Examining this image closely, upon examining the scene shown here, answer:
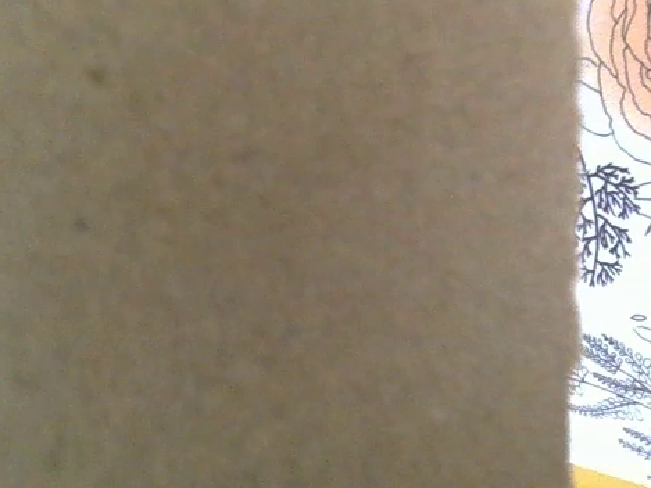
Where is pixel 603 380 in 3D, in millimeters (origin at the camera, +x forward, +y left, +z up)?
(104, -53, -26)

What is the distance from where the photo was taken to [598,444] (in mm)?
109

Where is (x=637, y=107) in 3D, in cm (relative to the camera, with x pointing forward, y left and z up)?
(8.5, -4.8, 2.1)

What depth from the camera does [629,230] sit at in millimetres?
91

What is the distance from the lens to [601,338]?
102mm

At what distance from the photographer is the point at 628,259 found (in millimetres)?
93

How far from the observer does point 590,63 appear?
3.53 inches

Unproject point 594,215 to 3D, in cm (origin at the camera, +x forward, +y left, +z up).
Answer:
(9.7, -4.8, 0.5)

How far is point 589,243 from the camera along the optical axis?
0.325ft

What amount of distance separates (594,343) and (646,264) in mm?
21

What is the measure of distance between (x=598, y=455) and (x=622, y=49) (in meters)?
0.078

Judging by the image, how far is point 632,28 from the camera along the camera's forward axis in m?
0.082

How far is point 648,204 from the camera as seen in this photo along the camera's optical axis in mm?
87

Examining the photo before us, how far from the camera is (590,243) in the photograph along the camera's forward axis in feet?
0.325
